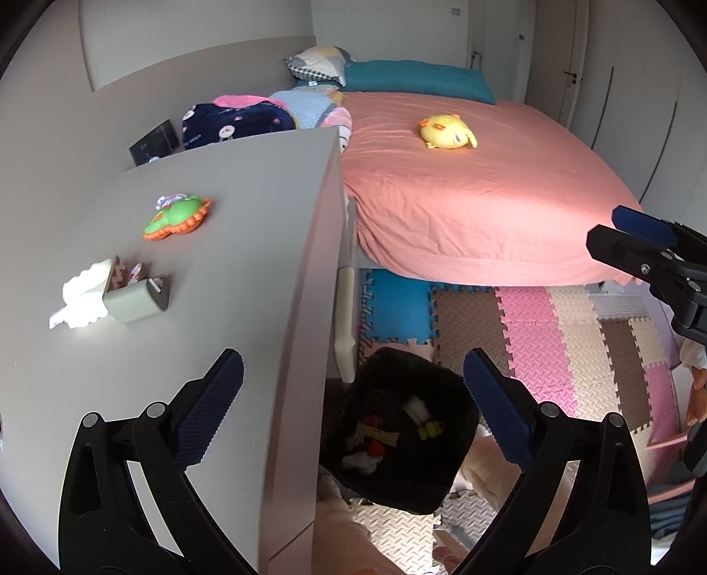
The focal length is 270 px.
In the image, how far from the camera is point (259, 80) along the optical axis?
987 millimetres

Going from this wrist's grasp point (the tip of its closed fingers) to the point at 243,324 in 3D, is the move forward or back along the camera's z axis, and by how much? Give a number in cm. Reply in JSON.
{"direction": "forward", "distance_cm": 3.5}

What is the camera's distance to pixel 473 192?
0.74 meters

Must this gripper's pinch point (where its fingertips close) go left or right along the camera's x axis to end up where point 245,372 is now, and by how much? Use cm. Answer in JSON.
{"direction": "left", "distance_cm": 6.4}

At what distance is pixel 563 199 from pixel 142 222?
112.3 cm

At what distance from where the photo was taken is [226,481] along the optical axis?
104 mm

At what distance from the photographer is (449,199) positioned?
2.484 ft

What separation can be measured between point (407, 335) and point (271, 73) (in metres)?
1.47

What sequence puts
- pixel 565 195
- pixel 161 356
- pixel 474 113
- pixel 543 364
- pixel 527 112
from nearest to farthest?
pixel 161 356 → pixel 565 195 → pixel 543 364 → pixel 474 113 → pixel 527 112

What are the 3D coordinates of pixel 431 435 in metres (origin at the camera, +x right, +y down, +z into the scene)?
(0.225, 0.450, 0.691)

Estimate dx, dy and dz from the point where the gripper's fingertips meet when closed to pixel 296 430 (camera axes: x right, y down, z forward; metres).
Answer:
(-0.040, 0.067, 0.035)

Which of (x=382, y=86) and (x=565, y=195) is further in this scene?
(x=382, y=86)

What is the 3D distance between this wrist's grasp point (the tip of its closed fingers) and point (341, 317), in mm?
401

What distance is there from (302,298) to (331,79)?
177.8 cm

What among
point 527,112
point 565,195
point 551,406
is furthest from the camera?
point 527,112

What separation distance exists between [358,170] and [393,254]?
306mm

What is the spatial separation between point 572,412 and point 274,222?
1.12 m

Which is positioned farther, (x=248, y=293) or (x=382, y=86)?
(x=382, y=86)

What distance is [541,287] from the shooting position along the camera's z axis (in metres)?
1.03

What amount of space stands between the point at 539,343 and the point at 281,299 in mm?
1065

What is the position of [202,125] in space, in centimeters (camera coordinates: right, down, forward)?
(-37.7, -38.8, 51.5)

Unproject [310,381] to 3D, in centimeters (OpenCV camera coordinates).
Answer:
(-3.7, 8.3, 21.7)

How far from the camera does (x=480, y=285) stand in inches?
40.62

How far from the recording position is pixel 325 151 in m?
0.31

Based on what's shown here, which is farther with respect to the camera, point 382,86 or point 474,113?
point 382,86

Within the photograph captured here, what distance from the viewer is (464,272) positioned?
0.96 meters

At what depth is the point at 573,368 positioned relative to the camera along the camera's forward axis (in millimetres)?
787
